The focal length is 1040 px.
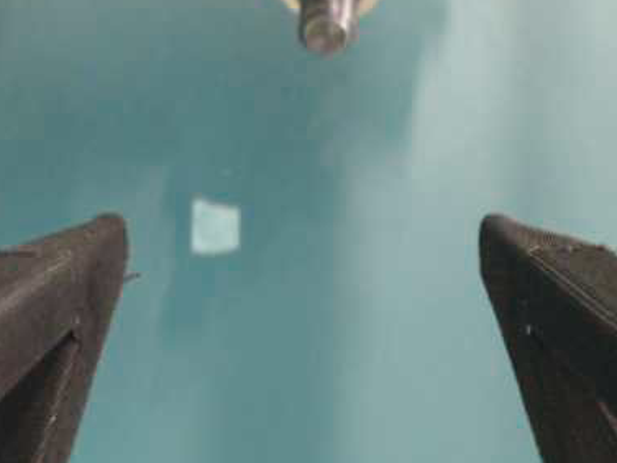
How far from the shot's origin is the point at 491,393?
258 mm

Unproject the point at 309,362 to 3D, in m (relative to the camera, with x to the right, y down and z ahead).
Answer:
(0.000, 0.032, 0.257)

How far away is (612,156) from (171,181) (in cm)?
11.5

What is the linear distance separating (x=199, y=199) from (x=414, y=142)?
2.25 inches

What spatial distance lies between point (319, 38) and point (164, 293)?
91mm

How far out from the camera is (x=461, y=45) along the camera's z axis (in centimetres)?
27.8

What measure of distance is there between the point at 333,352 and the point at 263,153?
53 millimetres

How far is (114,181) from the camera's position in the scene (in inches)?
10.29

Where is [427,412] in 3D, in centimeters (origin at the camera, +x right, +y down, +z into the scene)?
(2.9, 4.4, 25.5)

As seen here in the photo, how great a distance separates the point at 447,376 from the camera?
258 mm

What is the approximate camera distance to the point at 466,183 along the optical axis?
0.267m

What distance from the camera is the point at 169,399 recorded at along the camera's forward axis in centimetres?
25.2

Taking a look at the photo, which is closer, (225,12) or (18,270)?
(18,270)

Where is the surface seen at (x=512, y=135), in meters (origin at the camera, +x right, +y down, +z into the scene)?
(0.054, -0.025, 0.272)

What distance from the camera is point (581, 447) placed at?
0.128 m

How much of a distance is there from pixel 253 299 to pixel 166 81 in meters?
0.061

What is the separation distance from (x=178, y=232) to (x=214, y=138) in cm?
2.6

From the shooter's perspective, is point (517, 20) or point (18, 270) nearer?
point (18, 270)

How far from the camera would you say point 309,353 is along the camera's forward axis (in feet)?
0.844

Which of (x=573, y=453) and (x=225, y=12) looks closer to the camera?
(x=573, y=453)

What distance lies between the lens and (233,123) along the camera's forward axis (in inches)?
10.51
